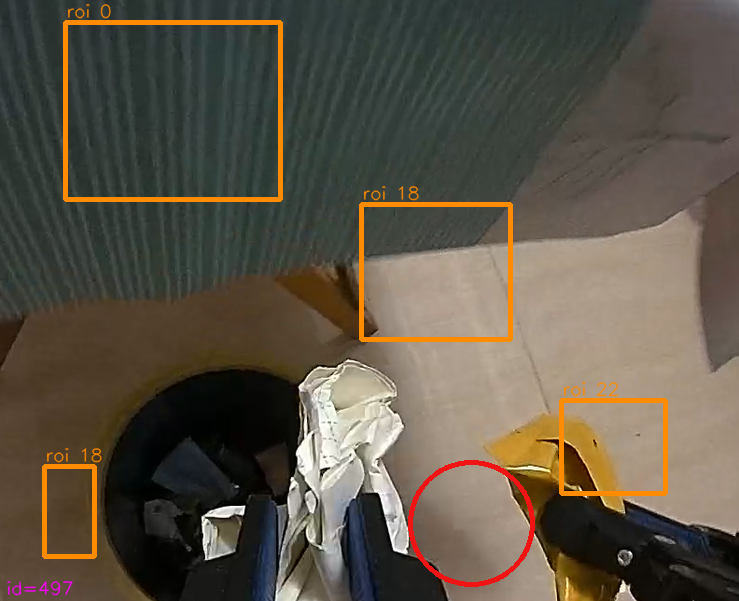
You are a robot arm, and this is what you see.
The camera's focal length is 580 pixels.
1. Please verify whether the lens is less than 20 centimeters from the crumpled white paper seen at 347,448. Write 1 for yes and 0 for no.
1
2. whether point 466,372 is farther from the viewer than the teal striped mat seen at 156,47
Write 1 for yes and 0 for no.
1
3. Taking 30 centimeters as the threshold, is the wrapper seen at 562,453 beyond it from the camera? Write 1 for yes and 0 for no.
0
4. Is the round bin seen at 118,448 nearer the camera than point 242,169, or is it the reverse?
point 242,169
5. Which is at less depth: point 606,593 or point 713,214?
point 606,593
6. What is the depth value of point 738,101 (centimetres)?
roughly 17.2 centimeters
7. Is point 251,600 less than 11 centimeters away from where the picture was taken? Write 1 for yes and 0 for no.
1
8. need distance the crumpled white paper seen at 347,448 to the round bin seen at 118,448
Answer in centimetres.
roughly 36.3 centimeters
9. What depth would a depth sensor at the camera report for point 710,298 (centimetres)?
roughly 31.4 centimeters
